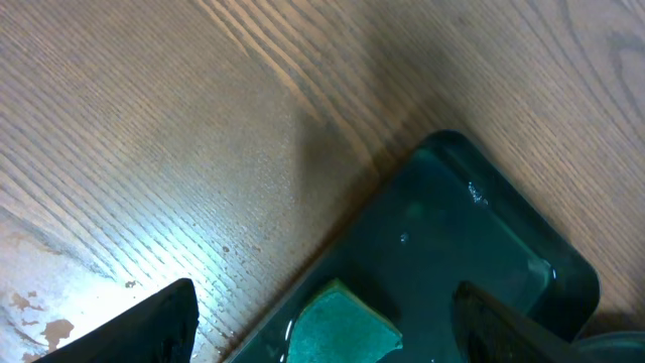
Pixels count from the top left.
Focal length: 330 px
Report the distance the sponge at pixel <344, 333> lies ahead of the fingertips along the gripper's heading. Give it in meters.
0.086 meters
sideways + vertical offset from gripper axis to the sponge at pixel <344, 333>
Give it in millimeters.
Right: 14 millimeters and down: 121 millimeters
